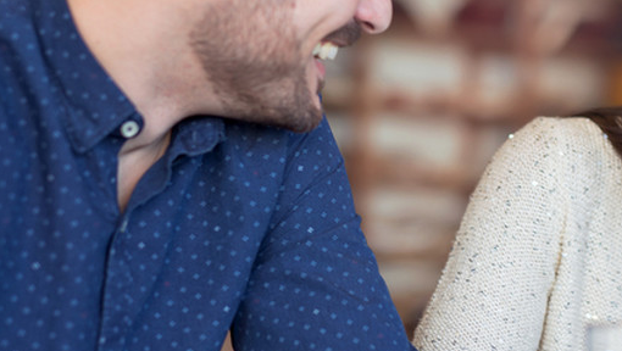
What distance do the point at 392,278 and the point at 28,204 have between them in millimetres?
3181

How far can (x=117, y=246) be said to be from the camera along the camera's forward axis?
110 cm

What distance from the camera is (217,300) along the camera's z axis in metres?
1.19

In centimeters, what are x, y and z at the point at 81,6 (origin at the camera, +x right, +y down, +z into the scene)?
(-21, -15, 113)

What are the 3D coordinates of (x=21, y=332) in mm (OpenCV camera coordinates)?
(-240, 130, 1054)

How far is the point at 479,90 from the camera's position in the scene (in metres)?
4.53

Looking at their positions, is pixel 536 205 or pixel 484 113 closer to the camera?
pixel 536 205

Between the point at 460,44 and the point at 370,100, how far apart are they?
1.58 feet

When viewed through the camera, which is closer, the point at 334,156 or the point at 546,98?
the point at 334,156

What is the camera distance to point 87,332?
1.08 meters

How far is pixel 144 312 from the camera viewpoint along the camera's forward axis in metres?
1.15

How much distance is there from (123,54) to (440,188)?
3399mm

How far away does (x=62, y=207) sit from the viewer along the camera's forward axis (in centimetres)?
107

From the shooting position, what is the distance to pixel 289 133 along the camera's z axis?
4.23ft

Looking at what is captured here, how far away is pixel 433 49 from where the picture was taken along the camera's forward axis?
454cm

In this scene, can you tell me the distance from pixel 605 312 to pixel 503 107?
10.00ft

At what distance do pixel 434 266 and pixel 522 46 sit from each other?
2.97 feet

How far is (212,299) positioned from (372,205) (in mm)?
3168

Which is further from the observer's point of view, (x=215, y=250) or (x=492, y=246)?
(x=492, y=246)

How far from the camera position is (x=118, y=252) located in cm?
111

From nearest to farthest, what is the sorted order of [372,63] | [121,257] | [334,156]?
1. [121,257]
2. [334,156]
3. [372,63]

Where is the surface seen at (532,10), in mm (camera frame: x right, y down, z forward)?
(838, -626, 4605)

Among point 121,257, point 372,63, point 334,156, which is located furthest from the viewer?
point 372,63
